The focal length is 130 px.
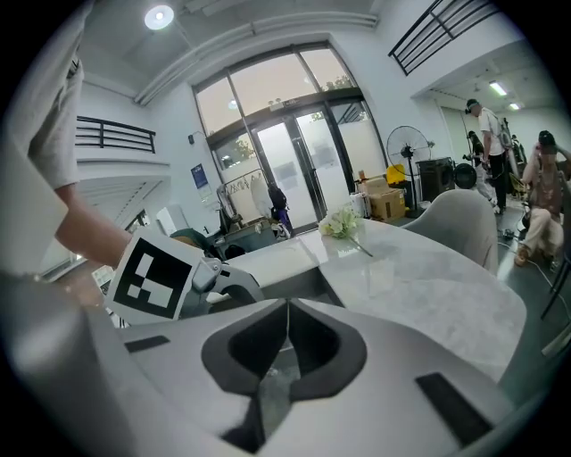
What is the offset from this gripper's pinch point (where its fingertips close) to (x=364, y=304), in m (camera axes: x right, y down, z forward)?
(0.136, 0.071, 0.088)

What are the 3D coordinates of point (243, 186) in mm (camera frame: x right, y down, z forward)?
(-900, -890, 2554)

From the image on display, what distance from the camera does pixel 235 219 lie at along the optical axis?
2.54 metres

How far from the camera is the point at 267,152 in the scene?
247.0 cm

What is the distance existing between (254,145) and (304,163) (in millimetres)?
1085

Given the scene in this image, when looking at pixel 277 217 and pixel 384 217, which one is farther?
pixel 277 217

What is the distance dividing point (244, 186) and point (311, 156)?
4.775 feet

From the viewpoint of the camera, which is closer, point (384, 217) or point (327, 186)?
point (384, 217)

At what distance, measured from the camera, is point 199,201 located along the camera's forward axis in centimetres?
250.6

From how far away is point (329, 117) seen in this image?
2177 millimetres

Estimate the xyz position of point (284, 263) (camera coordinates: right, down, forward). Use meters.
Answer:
(-0.009, 0.069, 0.282)

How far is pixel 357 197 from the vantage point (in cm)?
209.3

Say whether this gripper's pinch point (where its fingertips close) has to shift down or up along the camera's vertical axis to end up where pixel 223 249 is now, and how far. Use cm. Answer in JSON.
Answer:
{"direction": "down", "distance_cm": 28.2}

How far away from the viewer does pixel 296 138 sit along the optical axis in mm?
2364

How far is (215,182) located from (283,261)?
2865 millimetres

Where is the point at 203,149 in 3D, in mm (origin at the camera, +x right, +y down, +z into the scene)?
(-1751, -1706, 2288)

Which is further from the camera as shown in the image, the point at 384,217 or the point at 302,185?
the point at 302,185

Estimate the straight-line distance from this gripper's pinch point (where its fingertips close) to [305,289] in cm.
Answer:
17.5

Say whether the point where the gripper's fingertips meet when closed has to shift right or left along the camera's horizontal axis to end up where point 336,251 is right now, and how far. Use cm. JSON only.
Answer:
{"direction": "right", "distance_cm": 15.2}

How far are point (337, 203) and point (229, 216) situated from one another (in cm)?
223.9

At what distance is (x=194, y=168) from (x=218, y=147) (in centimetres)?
68.4

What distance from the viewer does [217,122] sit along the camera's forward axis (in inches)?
90.07

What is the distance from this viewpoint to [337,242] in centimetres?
43.6

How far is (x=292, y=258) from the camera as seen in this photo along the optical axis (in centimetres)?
29.1

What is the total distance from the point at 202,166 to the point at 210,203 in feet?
2.54
